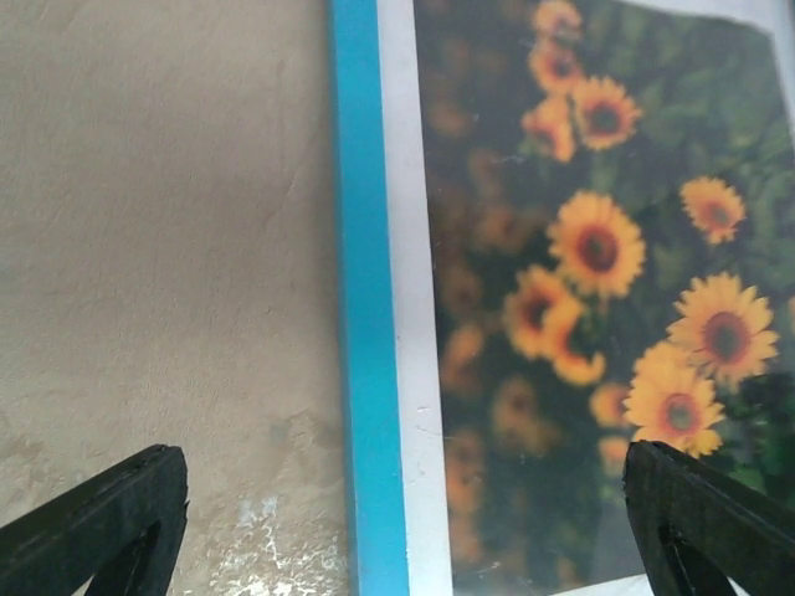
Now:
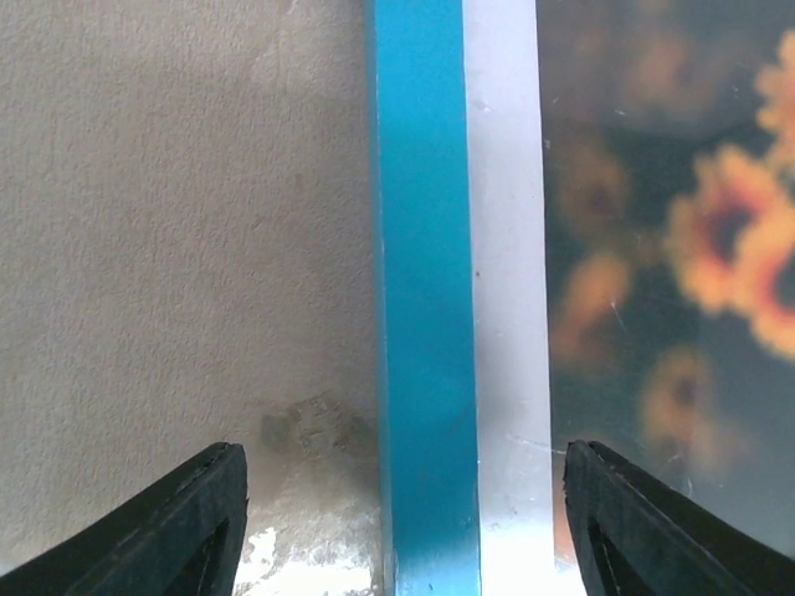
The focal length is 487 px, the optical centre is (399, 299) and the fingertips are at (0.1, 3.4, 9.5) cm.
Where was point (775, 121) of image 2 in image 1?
[559, 251]
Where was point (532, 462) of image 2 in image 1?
[431, 444]
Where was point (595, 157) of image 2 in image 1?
[461, 272]
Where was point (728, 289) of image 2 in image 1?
[539, 345]
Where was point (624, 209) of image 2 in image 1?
[478, 301]
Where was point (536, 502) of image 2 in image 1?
[435, 468]
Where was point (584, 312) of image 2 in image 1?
[458, 358]
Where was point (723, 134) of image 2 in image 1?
[531, 260]
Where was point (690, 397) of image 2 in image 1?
[521, 407]
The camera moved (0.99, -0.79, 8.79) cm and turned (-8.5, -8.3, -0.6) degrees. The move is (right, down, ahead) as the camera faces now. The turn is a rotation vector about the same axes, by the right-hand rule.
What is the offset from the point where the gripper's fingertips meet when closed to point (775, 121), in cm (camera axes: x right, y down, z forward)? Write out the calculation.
Match in image 1: (559, 251)
Lens distortion: small
Without the rotation = (559, 251) rotated by (8.5, 8.3, 0.6) degrees = (648, 173)
Parallax in x = 648 - 775 = -127 px
Pixels from centre = 648 - 399 = 249 px
Depth = (focal length · move right - pixels from centre · move ahead) / parallax = (487 · 0.99 - 249 · 8.79) / (-127) = (482.13 - 2188.71) / (-127) = -1706.58 / (-127) = 13.4 cm
Right of the camera ≈ 10.5 cm
Down from the camera ≈ -5.0 cm
From the fingertips = (right, down, depth) - fingertips = (10.5, -5.0, 13.4) - (0.1, 3.4, 9.5) = (10.4, -8.4, 3.9) cm
Is that point where the fingertips would close? no
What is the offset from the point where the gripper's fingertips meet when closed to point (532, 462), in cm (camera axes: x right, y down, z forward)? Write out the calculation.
Match in image 1: (431, 444)
Lens distortion: small
Without the rotation = (431, 444) rotated by (8.5, 8.3, 0.6) degrees = (500, 371)
Parallax in y = 371 - 462 = -91 px
Pixels from centre = 371 - 299 = 72 px
Depth = (focal length · move down - pixels from centre · move ahead) / parallax = (487 · (-0.79) - 72 · 8.79) / (-91) = (-384.73 - 632.88) / (-91) = -1017.61 / (-91) = 11.2 cm
Right of the camera = (x - centre x) · depth / focal length = (532 - 399) · 11.2 / 487 = 3.1 cm
Down from the camera = (y - centre y) · depth / focal length = (462 - 299) · 11.2 / 487 = 3.7 cm
From the fingertips = (right, down, depth) - fingertips = (3.1, 3.7, 11.2) - (0.1, 3.4, 9.5) = (3.0, 0.3, 1.7) cm
Is that point where the fingertips would close? maybe
